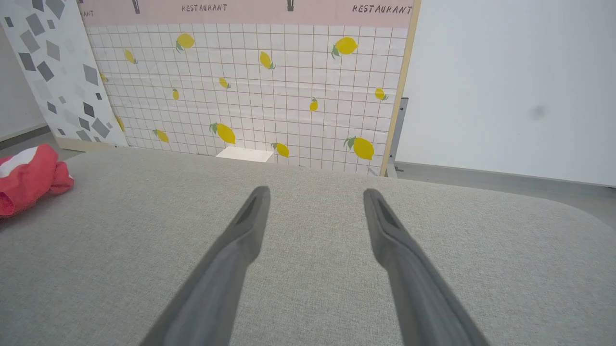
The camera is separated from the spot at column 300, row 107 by 91.9cm.
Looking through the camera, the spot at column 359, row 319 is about 21.1cm away.
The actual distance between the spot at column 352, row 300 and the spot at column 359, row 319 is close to 1.8cm.
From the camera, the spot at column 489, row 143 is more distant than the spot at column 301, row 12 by 22.1cm.
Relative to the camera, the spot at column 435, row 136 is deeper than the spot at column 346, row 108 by 14.4cm.
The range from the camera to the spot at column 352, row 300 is 22.6cm.
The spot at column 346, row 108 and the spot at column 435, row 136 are 44.2cm apart.
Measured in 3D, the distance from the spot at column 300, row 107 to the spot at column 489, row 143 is 80.8cm.
